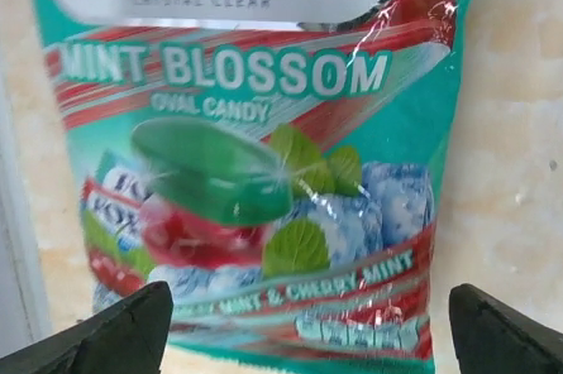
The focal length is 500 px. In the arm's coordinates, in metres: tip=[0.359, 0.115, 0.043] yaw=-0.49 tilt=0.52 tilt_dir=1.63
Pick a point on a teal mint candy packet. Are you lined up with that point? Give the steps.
Teal mint candy packet: pixel (254, 82)
Going straight down, the gripper lands at: (315, 289)
Gap right in the picture ≈ -0.015 m
Gap up in the picture ≈ 0.062 m
Picture right, in the arm's axes = (cos(yaw), sin(yaw)) = (cos(-0.49), sin(-0.49)) = (0.882, -0.471)
Picture up, in the arm's axes = (-sin(yaw), cos(yaw)) = (0.471, 0.882)
Move = gap right × picture right + gap up × picture up = -0.015 × (0.882, -0.471) + 0.062 × (0.471, 0.882) = (0.016, 0.062) m
Goal = tip + move = (0.359, 0.115) + (0.016, 0.062) = (0.375, 0.177) m
Length of the move = √(0.016² + 0.062²) = 0.064 m
Lined up (within 0.02 m)? 0.064 ≥ 0.02, so no
